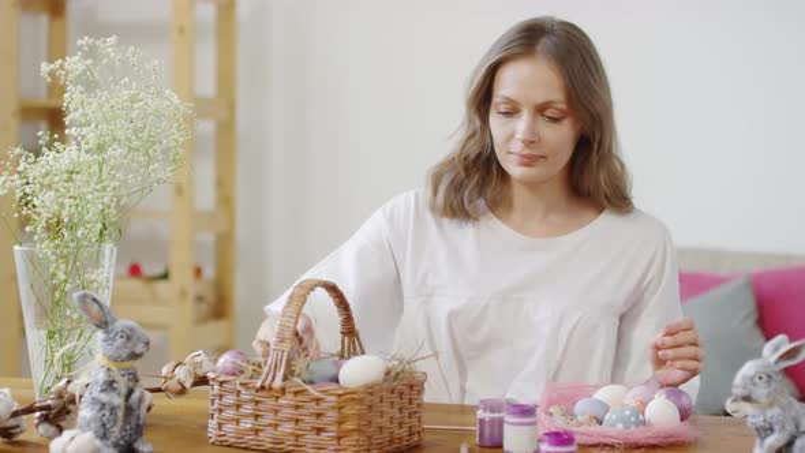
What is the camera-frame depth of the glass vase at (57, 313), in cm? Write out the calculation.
Opposite edges: (39, 246), (39, 399)
True size across the view ≈ 20.4 cm
Size in the image = 399 - 246 = 153 px
Focal length ≈ 1780 px
Distance from the camera = focal length · true size / size in the image = 1780 · 20.4 / 153 = 237.3 cm
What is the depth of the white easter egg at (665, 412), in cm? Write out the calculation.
Opposite edges: (643, 413), (680, 413)
True size across the view ≈ 4.6 cm
Size in the image = 680 - 643 = 37 px
Distance from the camera = focal length · true size / size in the image = 1780 · 4.6 / 37 = 221.3 cm
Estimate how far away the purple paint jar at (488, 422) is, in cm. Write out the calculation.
Opposite edges: (491, 398), (488, 447)
True size across the view ≈ 6.1 cm
Size in the image = √((491 - 488)² + (447 - 398)²) = 49 px
Distance from the camera = focal length · true size / size in the image = 1780 · 6.1 / 49 = 221.6 cm
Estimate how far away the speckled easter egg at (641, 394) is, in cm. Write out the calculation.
Opposite edges: (655, 383), (637, 408)
True size across the view ≈ 4.0 cm
Size in the image = √((655 - 637)² + (408 - 383)²) = 31 px
Distance from the camera = focal length · true size / size in the image = 1780 · 4.0 / 31 = 229.7 cm
